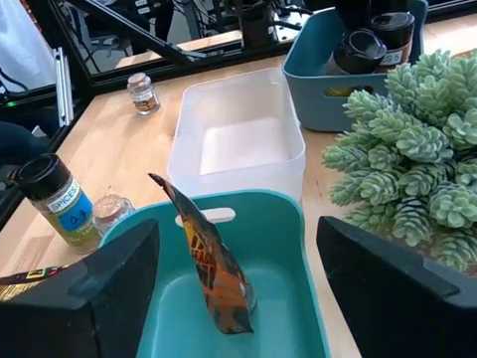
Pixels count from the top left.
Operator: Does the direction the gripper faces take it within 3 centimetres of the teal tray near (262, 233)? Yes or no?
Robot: no
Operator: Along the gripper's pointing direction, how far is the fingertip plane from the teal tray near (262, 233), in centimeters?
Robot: about 12.0 centimetres
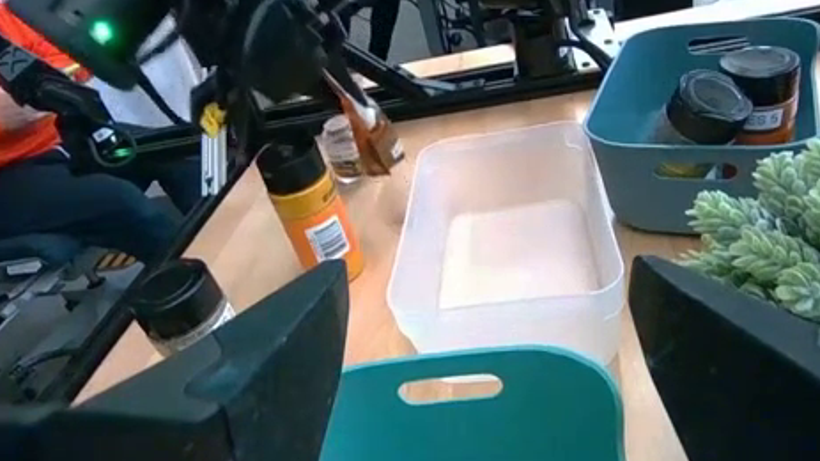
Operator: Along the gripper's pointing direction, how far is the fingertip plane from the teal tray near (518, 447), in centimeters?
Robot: about 10.9 centimetres
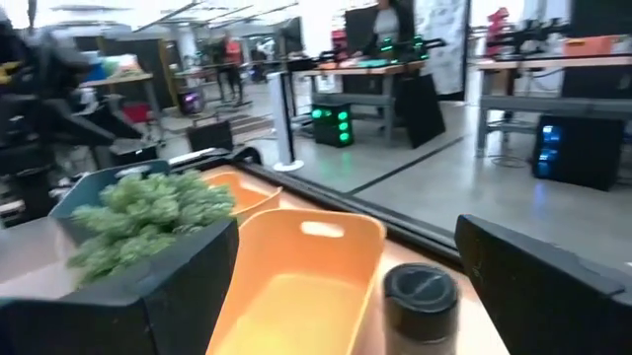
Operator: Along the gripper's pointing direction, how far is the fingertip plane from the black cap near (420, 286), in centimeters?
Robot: about 5.2 centimetres
